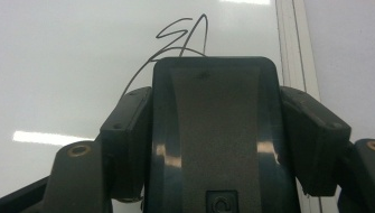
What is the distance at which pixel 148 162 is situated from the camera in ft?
0.26

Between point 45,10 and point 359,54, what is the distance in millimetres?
199

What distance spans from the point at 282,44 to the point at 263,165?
0.10 meters

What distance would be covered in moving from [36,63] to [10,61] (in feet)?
0.05

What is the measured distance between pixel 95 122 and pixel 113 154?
6.0 cm

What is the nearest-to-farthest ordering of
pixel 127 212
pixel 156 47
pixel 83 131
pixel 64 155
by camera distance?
pixel 64 155 → pixel 127 212 → pixel 83 131 → pixel 156 47

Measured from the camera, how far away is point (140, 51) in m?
0.14

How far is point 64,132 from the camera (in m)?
0.12

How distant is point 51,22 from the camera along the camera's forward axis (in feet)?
0.51

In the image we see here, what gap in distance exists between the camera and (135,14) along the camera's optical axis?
6.18 inches

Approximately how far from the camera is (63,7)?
161mm

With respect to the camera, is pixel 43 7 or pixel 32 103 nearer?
pixel 32 103

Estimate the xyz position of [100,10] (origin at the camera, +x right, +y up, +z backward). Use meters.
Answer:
(-0.056, 0.062, -0.159)

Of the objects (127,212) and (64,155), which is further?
(127,212)

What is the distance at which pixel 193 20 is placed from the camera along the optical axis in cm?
15.5

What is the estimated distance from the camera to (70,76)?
13.8cm

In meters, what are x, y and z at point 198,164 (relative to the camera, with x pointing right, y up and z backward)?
(0.004, -0.018, -0.075)
